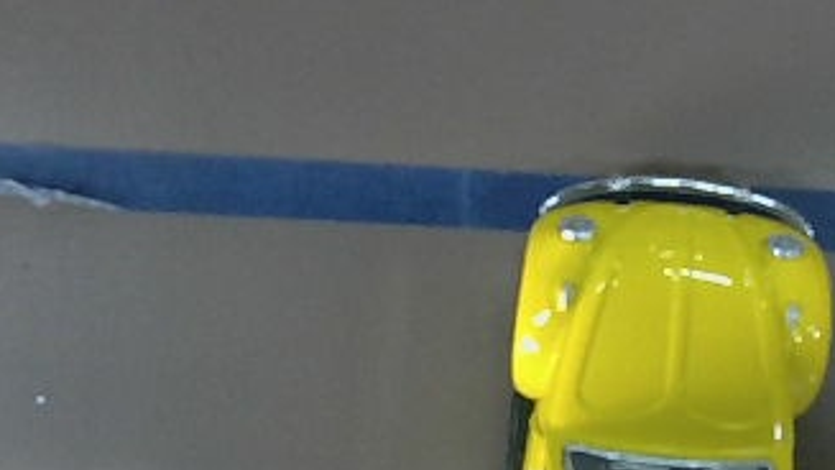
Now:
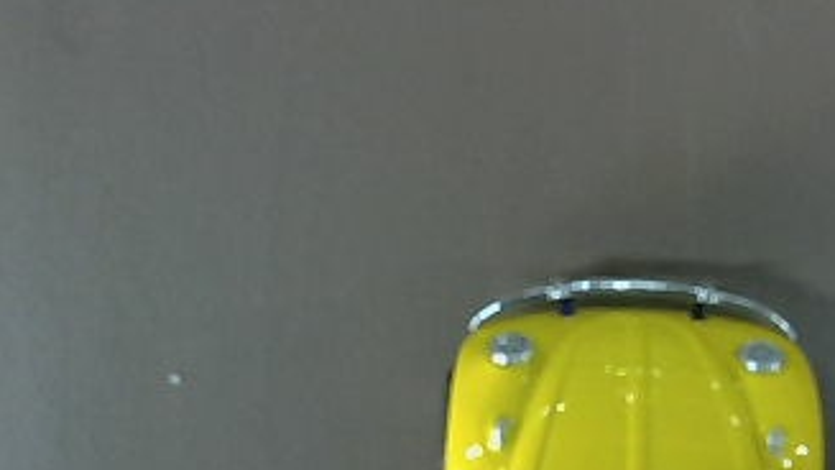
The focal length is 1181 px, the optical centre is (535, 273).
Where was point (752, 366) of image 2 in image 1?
moved
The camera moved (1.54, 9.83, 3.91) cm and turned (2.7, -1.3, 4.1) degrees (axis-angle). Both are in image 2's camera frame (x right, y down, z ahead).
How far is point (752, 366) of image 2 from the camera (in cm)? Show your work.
Match in image 1: it moved, so can't triangulate
Depth by eye ≈ 14.4 cm
